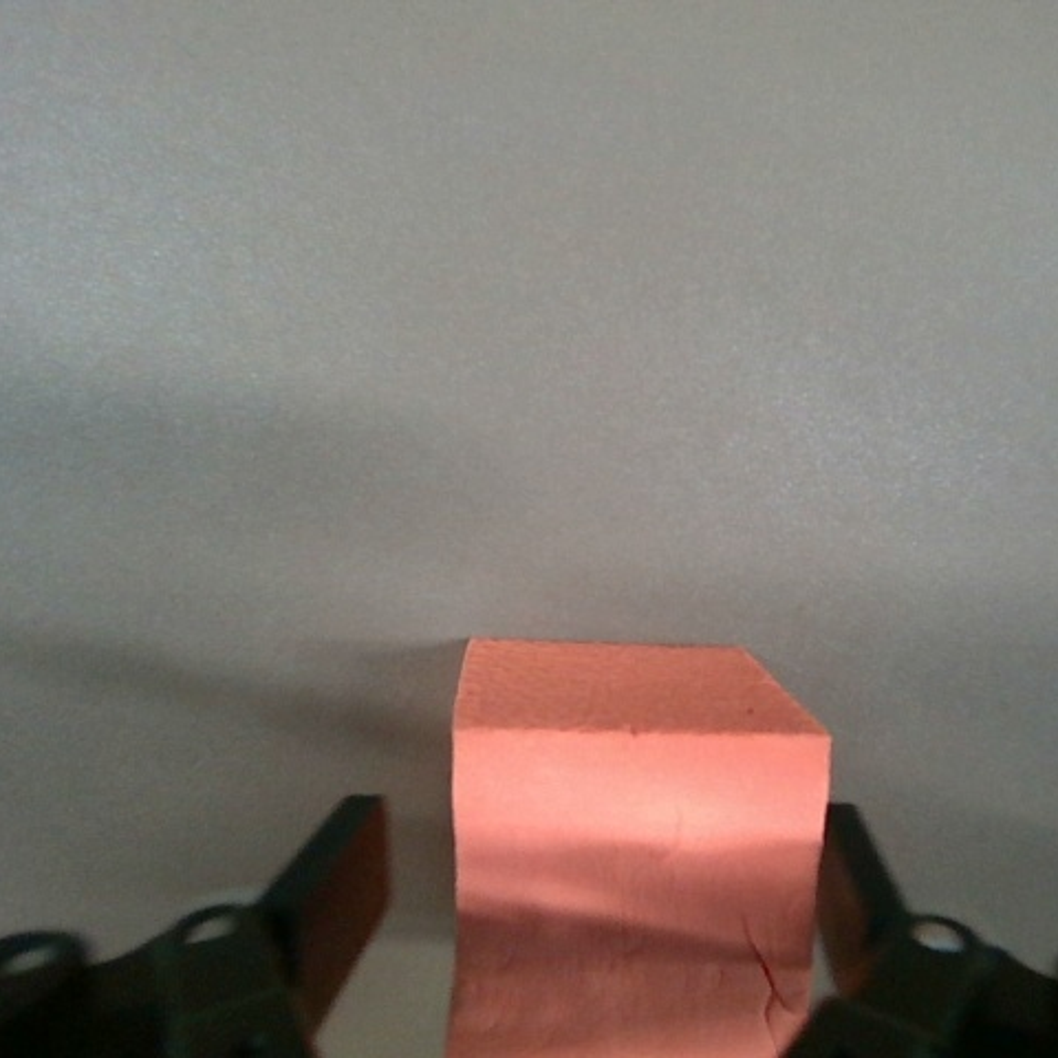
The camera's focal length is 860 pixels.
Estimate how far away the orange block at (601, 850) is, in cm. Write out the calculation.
Physical size ~ 5.3 cm
Edge pixels: (456, 848), (816, 855)
Size in the image = sqrt((816 - 456)**2 + (855 - 848)**2) = 360 px
Depth = focal length * physical size / size in the image = 860 * 5.3 / 360 = 12.7 cm
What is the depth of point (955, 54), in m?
0.18
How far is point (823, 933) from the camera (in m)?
0.14
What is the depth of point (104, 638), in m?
0.17
